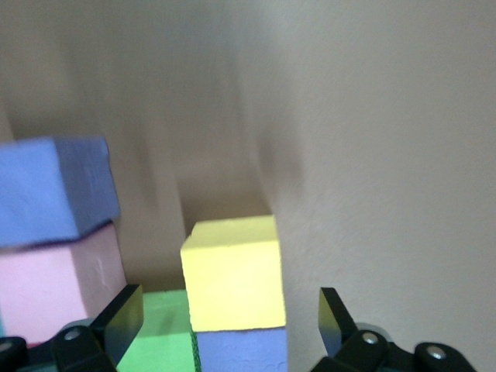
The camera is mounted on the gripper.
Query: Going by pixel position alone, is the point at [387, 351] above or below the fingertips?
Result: Below.
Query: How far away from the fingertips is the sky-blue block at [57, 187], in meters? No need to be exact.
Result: 0.12 m.
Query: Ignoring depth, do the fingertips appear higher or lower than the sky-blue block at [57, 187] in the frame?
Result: Lower.
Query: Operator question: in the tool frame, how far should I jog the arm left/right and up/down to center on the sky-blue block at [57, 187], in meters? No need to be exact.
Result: Left by 0.11 m; up by 0.06 m.
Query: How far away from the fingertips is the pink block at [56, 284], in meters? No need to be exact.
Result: 0.12 m.
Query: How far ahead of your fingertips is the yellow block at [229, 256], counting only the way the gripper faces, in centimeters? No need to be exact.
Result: 1 cm.
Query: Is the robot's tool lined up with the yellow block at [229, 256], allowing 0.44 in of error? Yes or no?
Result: No.
